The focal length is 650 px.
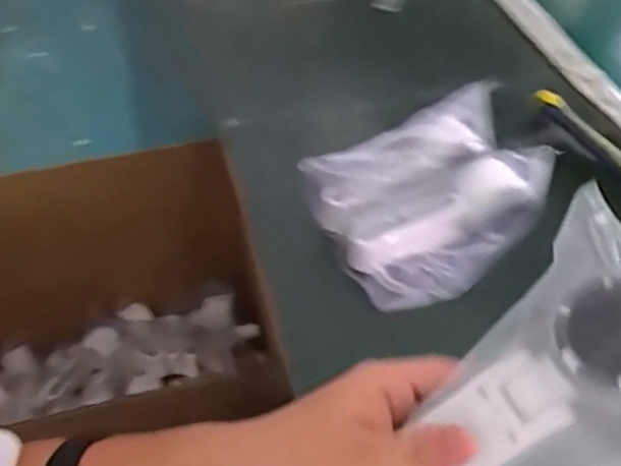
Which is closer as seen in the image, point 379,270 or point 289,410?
point 289,410

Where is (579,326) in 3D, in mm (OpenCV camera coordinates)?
(119, 41, 285)

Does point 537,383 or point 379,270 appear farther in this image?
point 379,270

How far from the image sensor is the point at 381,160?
569 millimetres

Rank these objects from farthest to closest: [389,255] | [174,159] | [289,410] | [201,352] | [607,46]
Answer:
[607,46]
[201,352]
[174,159]
[389,255]
[289,410]

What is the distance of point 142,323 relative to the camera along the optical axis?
1060 mm

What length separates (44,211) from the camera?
875mm

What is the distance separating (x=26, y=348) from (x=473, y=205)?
80.7cm

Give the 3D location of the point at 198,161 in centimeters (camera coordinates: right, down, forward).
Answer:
(-15.6, -10.0, 89.6)

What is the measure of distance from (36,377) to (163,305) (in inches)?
9.18

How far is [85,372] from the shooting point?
104.2 cm

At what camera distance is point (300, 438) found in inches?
13.24

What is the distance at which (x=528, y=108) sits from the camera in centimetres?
71.6

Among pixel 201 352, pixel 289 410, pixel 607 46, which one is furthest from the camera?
pixel 607 46

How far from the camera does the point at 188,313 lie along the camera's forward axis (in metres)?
1.161

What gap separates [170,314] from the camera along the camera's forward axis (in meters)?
1.148

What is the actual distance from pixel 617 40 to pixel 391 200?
1.970 meters

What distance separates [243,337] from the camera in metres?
1.054

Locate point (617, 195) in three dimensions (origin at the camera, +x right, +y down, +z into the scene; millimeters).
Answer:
(294, -36, 619)

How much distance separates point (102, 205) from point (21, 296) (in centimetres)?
19.8

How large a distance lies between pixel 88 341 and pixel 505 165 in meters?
0.740

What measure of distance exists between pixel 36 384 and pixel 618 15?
79.27 inches

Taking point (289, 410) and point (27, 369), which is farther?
point (27, 369)
